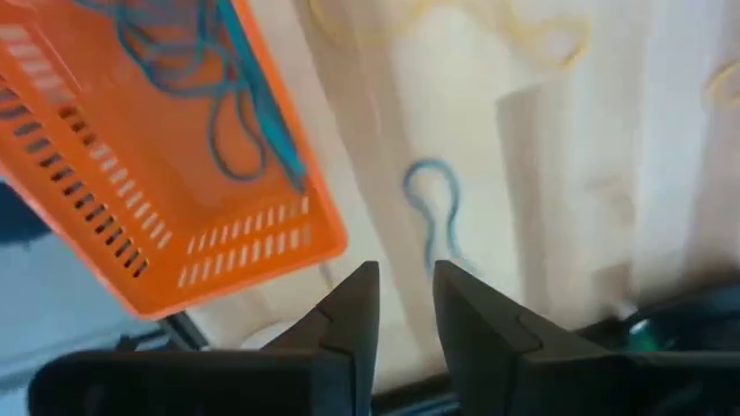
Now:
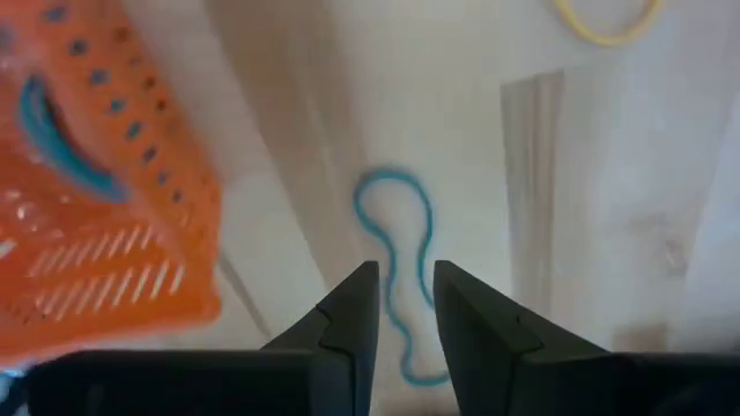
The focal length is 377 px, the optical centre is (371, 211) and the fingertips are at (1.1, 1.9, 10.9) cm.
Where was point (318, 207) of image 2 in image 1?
[379, 191]
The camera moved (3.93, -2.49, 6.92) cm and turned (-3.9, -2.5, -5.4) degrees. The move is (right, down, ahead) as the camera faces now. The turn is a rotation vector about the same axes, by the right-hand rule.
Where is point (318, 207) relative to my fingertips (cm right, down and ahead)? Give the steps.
Match in image 1: (379, 191)
Lens distortion: small
Corrected for the turn = (379, 191) rotated by (3.9, 2.5, 5.4) degrees = (399, 167)
Parallax in x = 399 - 318 = 81 px
Pixels from centre = 399 - 371 = 28 px
Depth = (focal length × move right - pixels from centre × move ahead) / parallax = (377 × 3.93 - 28 × 6.92) / 81 = (1481.61 - 193.76) / 81 = 1287.85 / 81 = 15.9 cm
Right of the camera = (x - centre x) × depth / focal length = (318 - 371) × 15.9 / 377 = -2.2 cm
Down from the camera = (y - centre y) × depth / focal length = (207 - 211) × 15.9 / 377 = -0.2 cm
Offset = (right, down, depth) - fingertips = (-2.2, -0.2, 15.9) - (1.1, 1.9, 10.9) = (-3.3, -2.1, 5.0) cm
Would closing now pinch that exact spot? no
